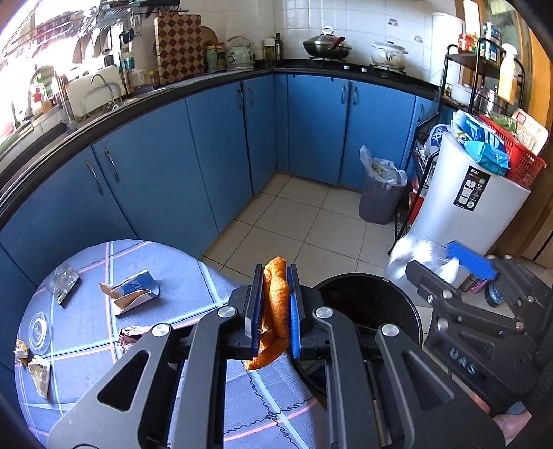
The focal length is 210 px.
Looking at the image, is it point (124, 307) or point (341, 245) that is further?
point (341, 245)

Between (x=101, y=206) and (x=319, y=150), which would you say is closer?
(x=101, y=206)

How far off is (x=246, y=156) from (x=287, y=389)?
3.593 feet

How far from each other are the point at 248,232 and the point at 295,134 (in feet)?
2.262

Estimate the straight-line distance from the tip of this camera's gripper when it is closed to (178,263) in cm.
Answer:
21.1

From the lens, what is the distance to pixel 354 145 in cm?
115.8

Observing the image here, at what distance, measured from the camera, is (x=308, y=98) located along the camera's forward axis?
42.72 inches

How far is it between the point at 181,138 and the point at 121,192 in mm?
292

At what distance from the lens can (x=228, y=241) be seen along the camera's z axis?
110.1 centimetres

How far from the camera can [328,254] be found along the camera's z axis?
1.033 meters

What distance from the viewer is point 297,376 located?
178 millimetres

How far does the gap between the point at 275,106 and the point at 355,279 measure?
119.6cm

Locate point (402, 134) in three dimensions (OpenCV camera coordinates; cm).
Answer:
(71.4, -49.7, 97.6)

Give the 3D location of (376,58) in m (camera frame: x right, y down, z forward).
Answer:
(0.622, -1.004, 0.907)

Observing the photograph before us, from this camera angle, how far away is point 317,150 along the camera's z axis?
129.3 cm

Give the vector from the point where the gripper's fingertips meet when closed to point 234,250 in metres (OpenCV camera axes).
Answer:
(-0.206, 0.109, 0.934)

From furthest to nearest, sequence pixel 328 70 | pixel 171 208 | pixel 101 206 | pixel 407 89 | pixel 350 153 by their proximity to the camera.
pixel 350 153 → pixel 328 70 → pixel 407 89 → pixel 171 208 → pixel 101 206

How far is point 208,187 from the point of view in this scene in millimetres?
899

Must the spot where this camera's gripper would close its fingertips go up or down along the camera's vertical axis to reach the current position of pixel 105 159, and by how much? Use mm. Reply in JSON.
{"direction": "up", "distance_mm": 205}

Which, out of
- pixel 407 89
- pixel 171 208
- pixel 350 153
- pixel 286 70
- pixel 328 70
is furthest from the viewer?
pixel 350 153

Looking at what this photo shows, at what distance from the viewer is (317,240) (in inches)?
43.39

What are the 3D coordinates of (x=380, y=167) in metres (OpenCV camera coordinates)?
(0.576, -0.303, 1.051)

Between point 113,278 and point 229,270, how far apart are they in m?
0.732

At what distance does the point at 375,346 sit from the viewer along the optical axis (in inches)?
2.38

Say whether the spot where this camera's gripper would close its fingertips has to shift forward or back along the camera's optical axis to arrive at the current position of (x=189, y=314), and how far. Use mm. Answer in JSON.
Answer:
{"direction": "forward", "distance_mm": 99}

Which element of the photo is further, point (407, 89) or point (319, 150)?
point (319, 150)

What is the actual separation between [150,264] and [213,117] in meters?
0.701
